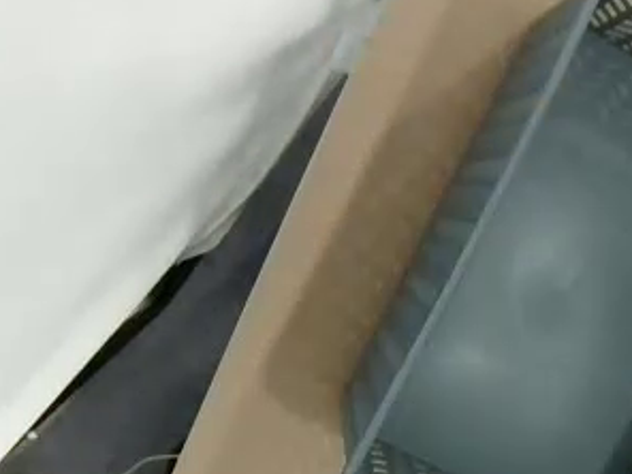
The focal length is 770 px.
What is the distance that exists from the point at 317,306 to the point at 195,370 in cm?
85.1

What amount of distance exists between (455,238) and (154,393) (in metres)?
1.00

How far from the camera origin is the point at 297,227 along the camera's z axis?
17.62 inches

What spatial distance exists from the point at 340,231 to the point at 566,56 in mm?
177

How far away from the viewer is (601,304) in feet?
1.51

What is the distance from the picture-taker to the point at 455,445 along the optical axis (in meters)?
0.46

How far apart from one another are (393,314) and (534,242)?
10.2 centimetres

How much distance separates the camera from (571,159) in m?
0.45

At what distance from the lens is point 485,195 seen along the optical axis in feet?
1.10

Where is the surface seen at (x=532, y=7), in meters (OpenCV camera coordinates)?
(0.131, -0.141, 0.446)

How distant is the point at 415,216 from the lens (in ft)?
1.48

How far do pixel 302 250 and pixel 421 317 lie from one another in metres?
0.12

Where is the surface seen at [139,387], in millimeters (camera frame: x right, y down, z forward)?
(-295, 249, 1256)

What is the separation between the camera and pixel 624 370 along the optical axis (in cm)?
46.5

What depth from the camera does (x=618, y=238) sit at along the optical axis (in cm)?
45.7

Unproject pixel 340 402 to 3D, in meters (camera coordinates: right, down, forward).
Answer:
(0.015, 0.099, 0.458)

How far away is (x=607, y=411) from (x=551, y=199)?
14.2cm

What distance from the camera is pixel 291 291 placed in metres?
0.45
